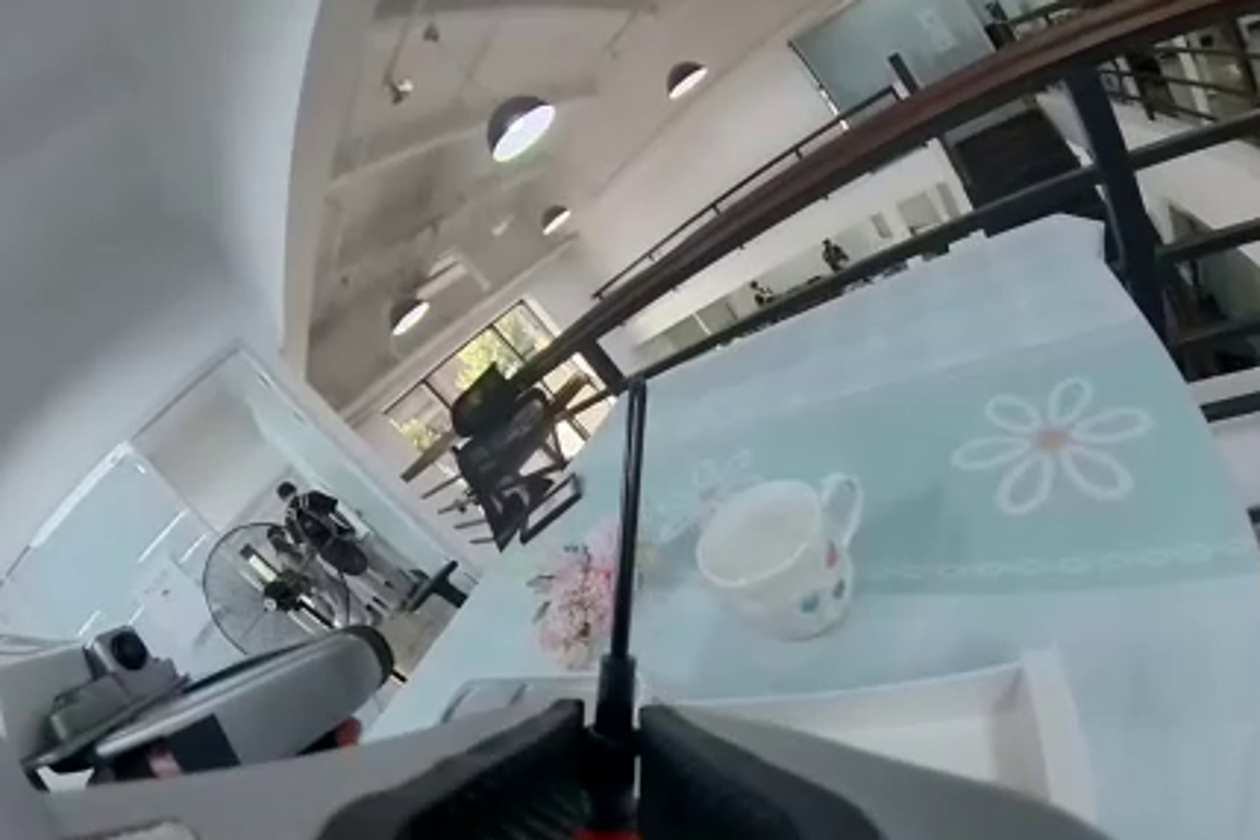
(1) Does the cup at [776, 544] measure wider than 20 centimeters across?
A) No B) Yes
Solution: A
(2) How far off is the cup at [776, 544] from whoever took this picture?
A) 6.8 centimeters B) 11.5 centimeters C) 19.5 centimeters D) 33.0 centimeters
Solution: D
